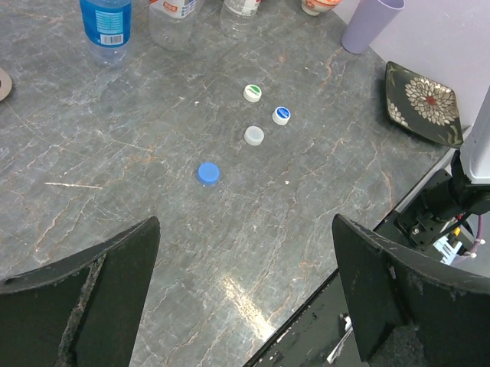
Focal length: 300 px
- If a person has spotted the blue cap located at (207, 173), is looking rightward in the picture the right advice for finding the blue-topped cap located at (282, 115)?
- yes
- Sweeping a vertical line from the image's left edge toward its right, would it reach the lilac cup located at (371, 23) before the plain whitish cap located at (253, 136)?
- no
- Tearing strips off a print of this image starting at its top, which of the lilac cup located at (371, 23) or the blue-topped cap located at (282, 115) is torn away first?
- the lilac cup
